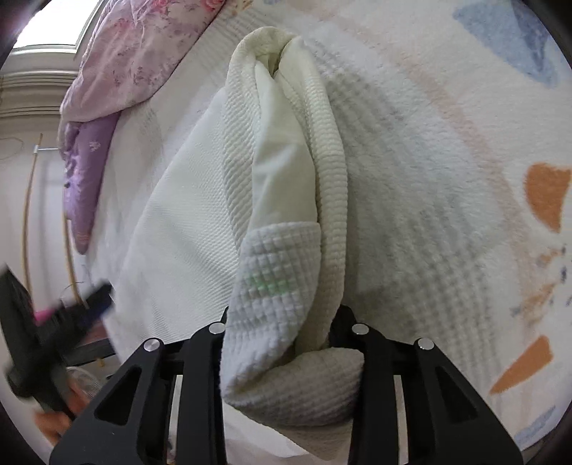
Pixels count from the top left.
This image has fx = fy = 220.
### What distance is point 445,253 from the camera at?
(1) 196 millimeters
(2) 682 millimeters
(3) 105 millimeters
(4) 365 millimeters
3

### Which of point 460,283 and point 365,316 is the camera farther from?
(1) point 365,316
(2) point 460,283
1

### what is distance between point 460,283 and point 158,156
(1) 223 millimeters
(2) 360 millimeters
2

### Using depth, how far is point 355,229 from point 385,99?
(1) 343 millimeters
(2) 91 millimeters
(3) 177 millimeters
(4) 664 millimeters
2

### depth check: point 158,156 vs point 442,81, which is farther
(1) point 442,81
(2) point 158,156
2

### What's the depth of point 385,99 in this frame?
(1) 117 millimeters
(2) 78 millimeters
1

